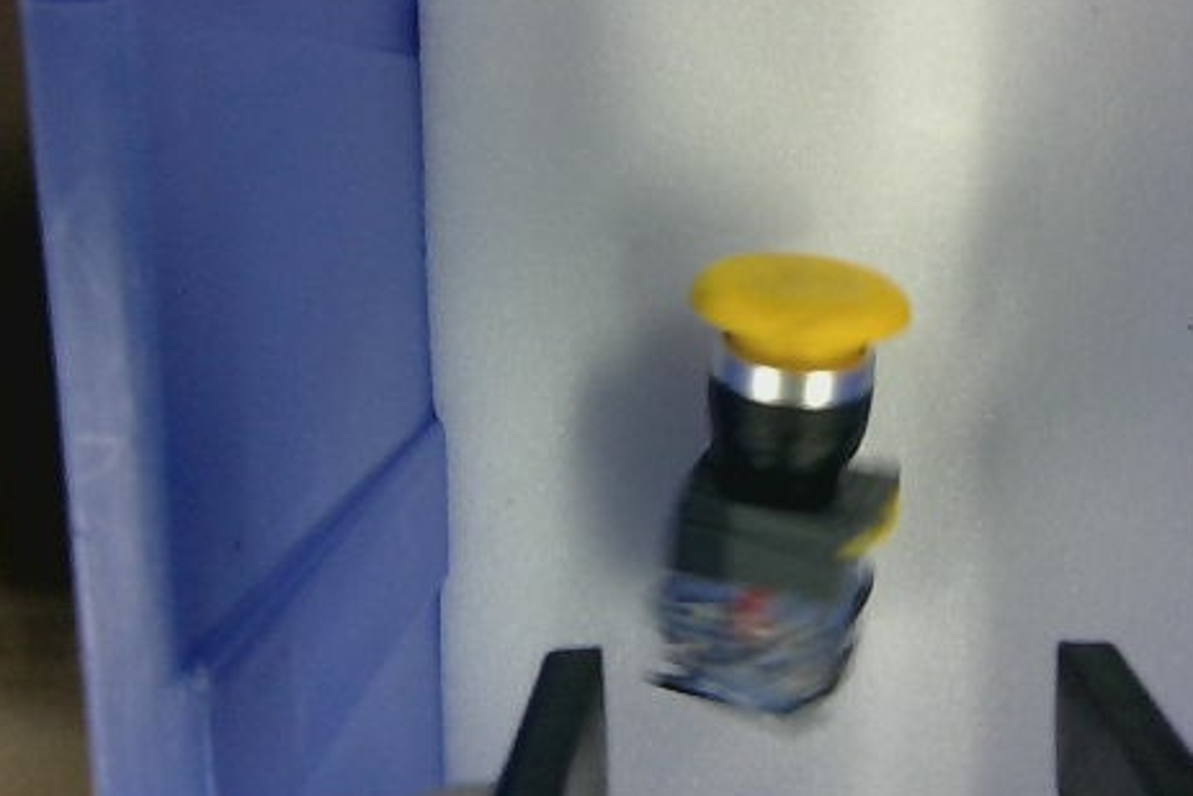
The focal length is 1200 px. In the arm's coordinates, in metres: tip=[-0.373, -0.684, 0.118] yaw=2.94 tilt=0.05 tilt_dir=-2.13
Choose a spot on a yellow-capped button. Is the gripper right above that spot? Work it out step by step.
Yellow-capped button: pixel (800, 312)
Where the gripper would land: (803, 585)
Error right in the image ≈ 0.001 m
Error up in the image ≈ 0.047 m
Image right, in the arm's axes = (cos(yaw), sin(yaw)) = (cos(2.94), sin(2.94)) = (-0.980, 0.200)
Image up, in the arm's axes = (-sin(yaw), cos(yaw)) = (-0.200, -0.980)
Move = error right × image right + error up × image up = 0.001 × (-0.980, 0.200) + 0.047 × (-0.200, -0.980) = (-0.010, -0.046) m
Goal = tip + move = (-0.373, -0.684) + (-0.010, -0.046) = (-0.383, -0.730) m
Distance to move = √((-0.010)² + (-0.046)²) = 0.047 m
Lined up (within 0.02 m)? 0.047 ≥ 0.02, so no
